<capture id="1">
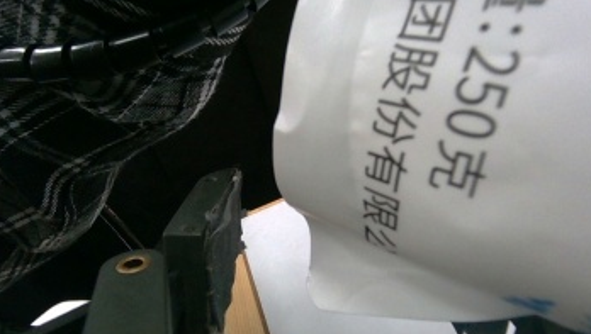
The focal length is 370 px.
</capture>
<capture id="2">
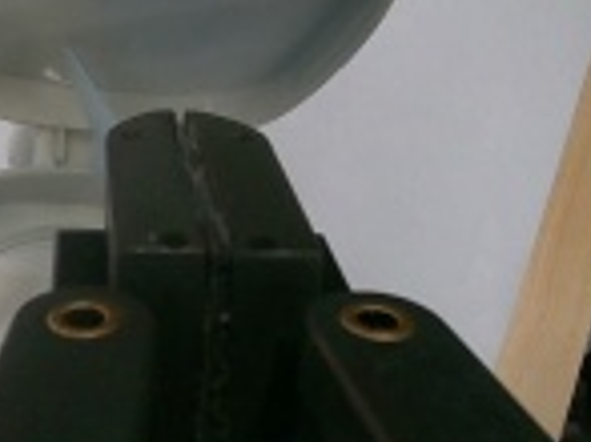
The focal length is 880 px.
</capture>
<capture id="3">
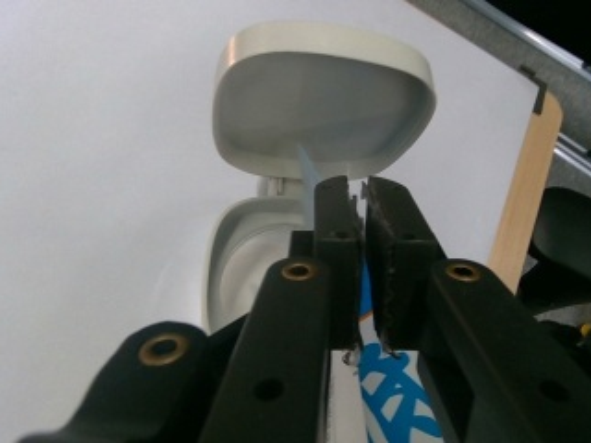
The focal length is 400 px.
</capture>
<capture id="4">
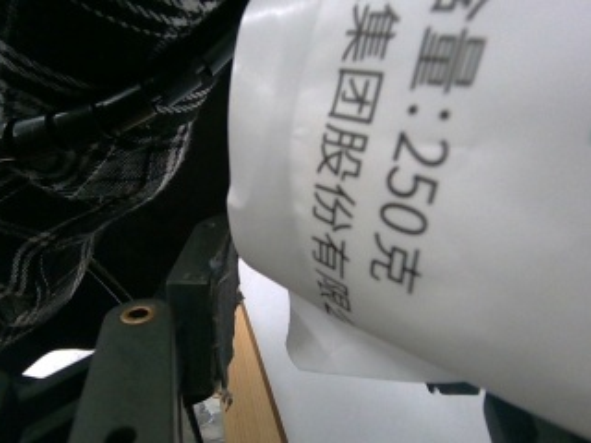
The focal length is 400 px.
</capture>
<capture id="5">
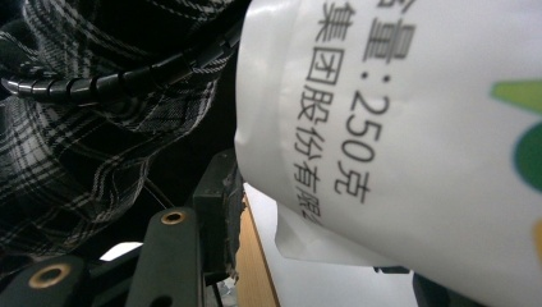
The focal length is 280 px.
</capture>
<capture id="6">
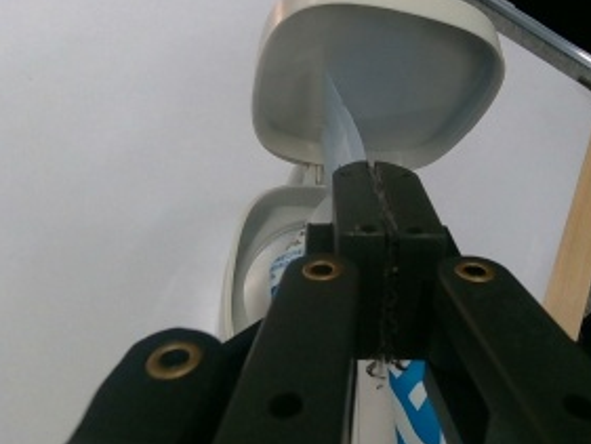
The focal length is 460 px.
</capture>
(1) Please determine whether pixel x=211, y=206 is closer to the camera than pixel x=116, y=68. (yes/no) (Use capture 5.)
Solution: yes
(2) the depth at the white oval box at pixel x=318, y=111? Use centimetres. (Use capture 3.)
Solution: I'd estimate 14.5 cm.
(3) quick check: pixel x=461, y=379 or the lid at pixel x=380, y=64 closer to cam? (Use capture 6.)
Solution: Closer: pixel x=461, y=379
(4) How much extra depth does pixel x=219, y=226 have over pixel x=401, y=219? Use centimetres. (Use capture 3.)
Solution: Roughly 7.8 cm farther from the camera.
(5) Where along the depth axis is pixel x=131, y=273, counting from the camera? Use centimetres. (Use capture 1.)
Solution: 6.9 cm or so.
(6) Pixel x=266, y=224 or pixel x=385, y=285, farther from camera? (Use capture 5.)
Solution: Farther: pixel x=266, y=224
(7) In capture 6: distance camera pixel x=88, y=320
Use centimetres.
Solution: I'd say 24.3 cm.
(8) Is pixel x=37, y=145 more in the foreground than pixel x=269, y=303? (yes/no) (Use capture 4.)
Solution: yes
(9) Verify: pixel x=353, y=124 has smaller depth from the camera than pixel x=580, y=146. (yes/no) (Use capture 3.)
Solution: yes
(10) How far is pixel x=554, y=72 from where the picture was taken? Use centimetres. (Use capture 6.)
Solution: Its depth is about 37.7 cm.
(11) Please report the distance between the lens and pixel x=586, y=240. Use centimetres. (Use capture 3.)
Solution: Depth: 38.1 cm.
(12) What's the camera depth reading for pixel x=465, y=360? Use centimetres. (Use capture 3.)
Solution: Looks like 6.1 cm.
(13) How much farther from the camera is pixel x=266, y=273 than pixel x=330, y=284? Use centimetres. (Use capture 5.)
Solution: Pixel x=266, y=273 sits 4.9 cm further back.
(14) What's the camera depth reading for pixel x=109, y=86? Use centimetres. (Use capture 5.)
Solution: It's 12.1 cm away.
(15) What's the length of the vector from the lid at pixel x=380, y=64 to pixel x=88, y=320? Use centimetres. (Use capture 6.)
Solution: Around 19.5 cm.
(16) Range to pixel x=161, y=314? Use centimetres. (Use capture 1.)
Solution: I'd say 6.0 cm.
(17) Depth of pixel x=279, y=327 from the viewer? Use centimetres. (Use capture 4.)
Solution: The depth is 29.4 cm.
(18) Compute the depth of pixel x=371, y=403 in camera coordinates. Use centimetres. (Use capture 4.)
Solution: 21.3 cm from the camera.
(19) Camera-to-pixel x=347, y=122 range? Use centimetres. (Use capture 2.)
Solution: It's 33.6 cm away.
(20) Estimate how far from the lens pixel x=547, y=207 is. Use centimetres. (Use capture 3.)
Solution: Close to 38.9 cm.
